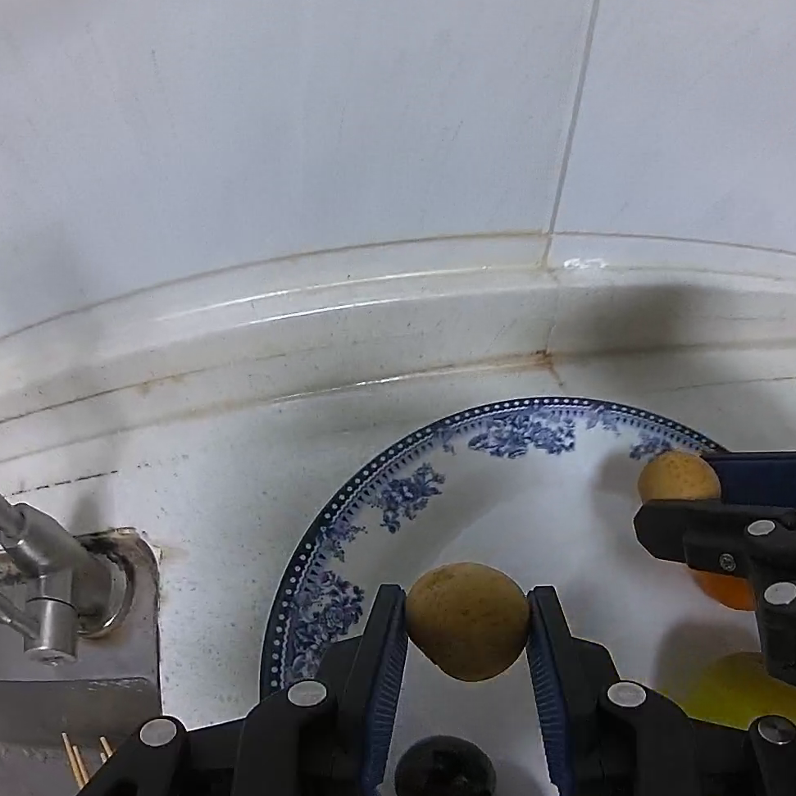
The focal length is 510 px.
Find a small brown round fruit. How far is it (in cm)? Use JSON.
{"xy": [468, 631], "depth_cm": 10.0}
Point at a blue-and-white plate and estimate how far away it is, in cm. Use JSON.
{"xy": [390, 507], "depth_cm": 17.4}
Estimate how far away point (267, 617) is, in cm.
15.9
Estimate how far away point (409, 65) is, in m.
0.124
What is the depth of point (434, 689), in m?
0.145
